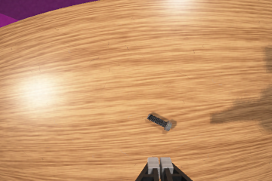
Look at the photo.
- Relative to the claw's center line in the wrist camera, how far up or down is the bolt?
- 0.8 cm up
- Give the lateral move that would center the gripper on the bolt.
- 0.9 cm to the right
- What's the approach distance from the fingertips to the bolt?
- approx. 9.7 cm
